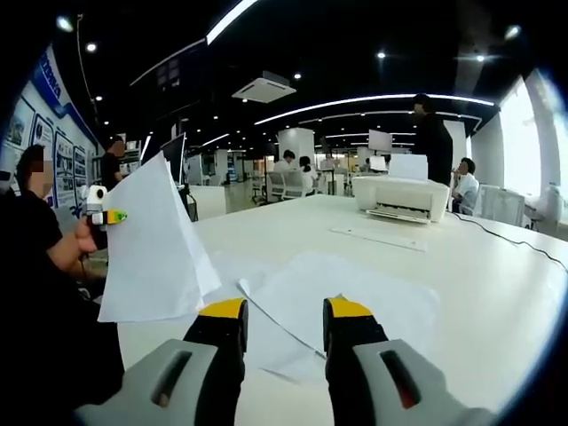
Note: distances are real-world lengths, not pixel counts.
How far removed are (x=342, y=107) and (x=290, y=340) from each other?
555.1 centimetres

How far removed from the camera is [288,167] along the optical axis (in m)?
3.622

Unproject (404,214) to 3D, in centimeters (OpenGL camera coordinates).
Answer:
(46.8, 0.5, -62.7)

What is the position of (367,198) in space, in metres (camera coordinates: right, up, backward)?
(0.358, 0.075, -0.751)

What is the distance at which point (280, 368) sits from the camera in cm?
14.1

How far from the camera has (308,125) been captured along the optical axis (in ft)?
18.069

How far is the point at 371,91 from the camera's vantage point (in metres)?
3.082

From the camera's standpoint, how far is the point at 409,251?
37.4 cm

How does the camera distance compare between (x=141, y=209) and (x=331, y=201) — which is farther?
(x=331, y=201)

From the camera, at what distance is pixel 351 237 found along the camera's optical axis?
1.626ft

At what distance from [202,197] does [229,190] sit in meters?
3.124

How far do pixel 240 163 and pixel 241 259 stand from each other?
16.845 feet

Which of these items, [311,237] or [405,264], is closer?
[405,264]

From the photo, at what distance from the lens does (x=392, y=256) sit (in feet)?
1.197

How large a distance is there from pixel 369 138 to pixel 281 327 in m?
3.251

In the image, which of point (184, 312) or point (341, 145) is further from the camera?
point (341, 145)

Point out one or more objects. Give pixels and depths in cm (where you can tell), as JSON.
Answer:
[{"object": "white table", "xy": [497, 293]}, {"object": "printer", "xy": [399, 200], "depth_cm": 66.2}]

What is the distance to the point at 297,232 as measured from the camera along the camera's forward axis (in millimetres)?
552
